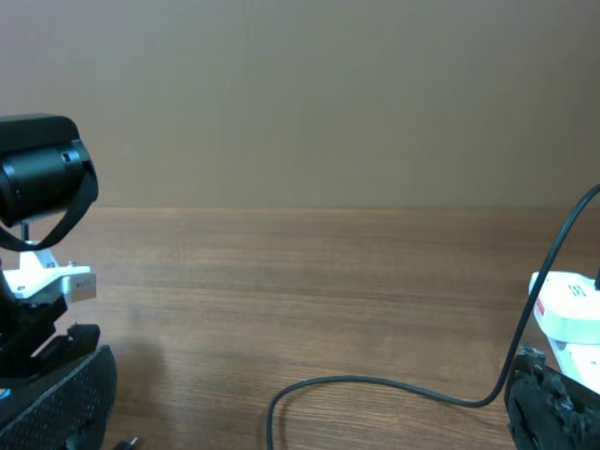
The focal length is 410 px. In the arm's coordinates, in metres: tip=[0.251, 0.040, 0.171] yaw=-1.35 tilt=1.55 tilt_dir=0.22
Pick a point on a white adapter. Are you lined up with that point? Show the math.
White adapter: at (584, 314)
Where the gripper would land, going straight down: below the image
Error right in the image ≈ 0.194 m
Error up in the image ≈ 0.171 m
Image right, in the arm's axes = (cos(yaw), sin(yaw)) = (cos(-1.35), sin(-1.35)) = (0.219, -0.976)
Image up, in the arm's axes = (-sin(yaw), cos(yaw)) = (0.976, 0.219)
Move = error right × image right + error up × image up = 0.194 × (0.219, -0.976) + 0.171 × (0.976, 0.219) = (0.209, -0.152) m
New position = tip + move = (0.251, 0.040) + (0.209, -0.152) = (0.460, -0.112) m
Length of the move = √(0.209² + (-0.152)²) = 0.258 m
Lined up (within 0.02 m)? 0.258 ≥ 0.02, so no
